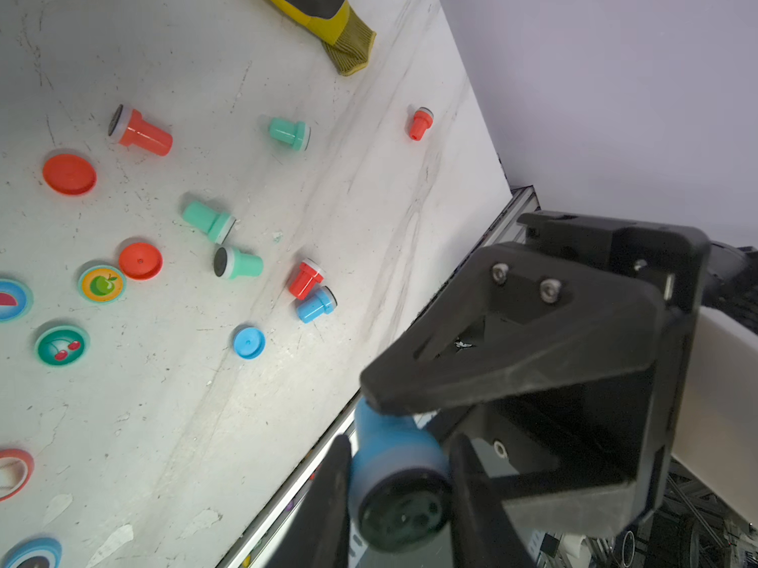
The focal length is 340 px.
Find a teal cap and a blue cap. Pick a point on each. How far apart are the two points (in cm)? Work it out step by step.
Teal cap: at (291, 132), depth ≈ 32.5 cm
Blue cap: at (248, 342), depth ≈ 30.7 cm
Difference in the image plane ≈ 18.7 cm
Depth difference = 32.5 - 30.7 = 1.8 cm
Total distance = √(difference in the image plane² + depth difference²) = √(18.7² + 1.8²) = 18.8 cm
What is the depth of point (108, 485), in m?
0.24
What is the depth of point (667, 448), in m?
0.12
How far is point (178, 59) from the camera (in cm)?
28.2
